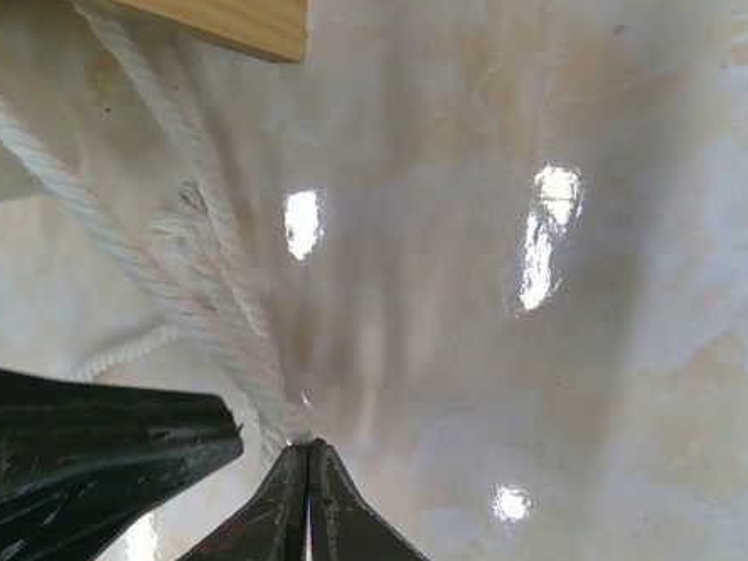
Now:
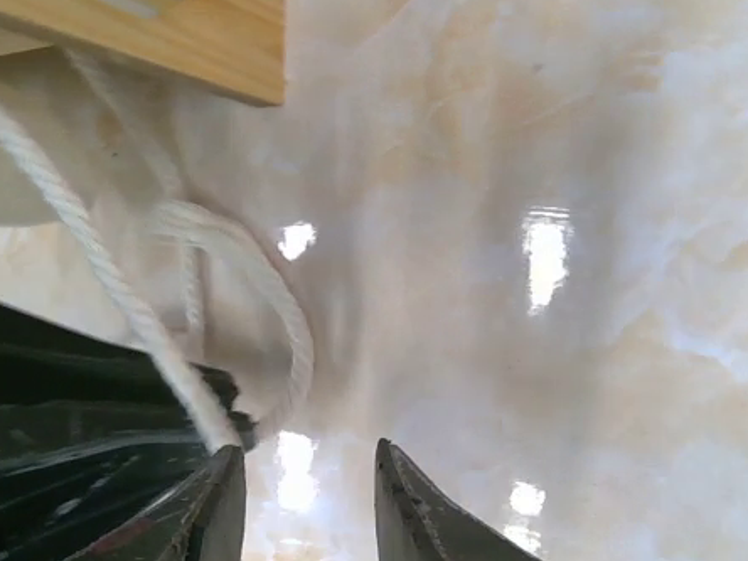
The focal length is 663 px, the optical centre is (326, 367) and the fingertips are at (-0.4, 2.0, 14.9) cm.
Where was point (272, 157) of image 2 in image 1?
[288, 123]
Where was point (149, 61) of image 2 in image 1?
[142, 8]
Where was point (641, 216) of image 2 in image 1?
[733, 219]
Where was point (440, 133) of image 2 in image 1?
[492, 105]
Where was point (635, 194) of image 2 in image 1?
[729, 192]
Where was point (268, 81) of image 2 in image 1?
[287, 33]
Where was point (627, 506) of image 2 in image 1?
[683, 546]
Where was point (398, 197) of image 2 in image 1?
[437, 180]
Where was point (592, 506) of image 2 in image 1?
[640, 543]
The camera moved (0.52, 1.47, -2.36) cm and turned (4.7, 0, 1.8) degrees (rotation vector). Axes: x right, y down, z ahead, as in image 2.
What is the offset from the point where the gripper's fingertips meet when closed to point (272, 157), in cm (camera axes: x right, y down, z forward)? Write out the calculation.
Same point in image 1: (288, 123)
Lens distortion: small
Corrected for the turn = (288, 123) rotated by (-4.7, 0, -1.8) degrees = (282, 184)
Disparity in y = 184 − 157 = 27 px
Pixels from centre = 184 − 367 = -183 px
Depth = (focal length × move down − pixels from centre × move ahead) ÷ disparity = (663 × 1.47 − (-183) × (-2.36)) ÷ 27 = (974.61 − 431.88) ÷ 27 = 542.73 ÷ 27 = 20.1 cm
Right of the camera = (x − centre x) × depth ÷ focal length = (272 − 326) × 20.1 ÷ 663 = -1.6 cm
Down from the camera = (y − centre y) × depth ÷ focal length = (157 − 367) × 20.1 ÷ 663 = -6.4 cm
From the fingertips = (right, down, depth) − fingertips = (-1.6, -6.4, 20.1) − (-0.4, 2.0, 14.9) = (-1.2, -8.4, 5.2) cm
If I closed now, would that point be between the fingertips? no
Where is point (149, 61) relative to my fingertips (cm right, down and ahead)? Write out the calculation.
Same point in image 1: (142, 8)
Lens distortion: small
Corrected for the turn = (142, 8) rotated by (-4.7, 0, -1.8) degrees = (139, 81)
Disparity in y = 81 − 61 = 20 px
Pixels from centre = 81 − 367 = -286 px
Depth = (focal length × move down − pixels from centre × move ahead) ÷ disparity = (663 × 1.47 − (-286) × (-2.36)) ÷ 20 = (974.61 − 674.96) ÷ 20 = 299.65 ÷ 20 = 15.0 cm
Right of the camera = (x − centre x) × depth ÷ focal length = (149 − 326) × 15.0 ÷ 663 = -4.0 cm
Down from the camera = (y − centre y) × depth ÷ focal length = (61 − 367) × 15.0 ÷ 663 = -6.9 cm
From the fingertips = (right, down, depth) − fingertips = (-4.0, -6.9, 15.0) − (-0.4, 2.0, 14.9) = (-3.6, -8.9, 0.1) cm
If I closed now, would that point be between the fingertips? no
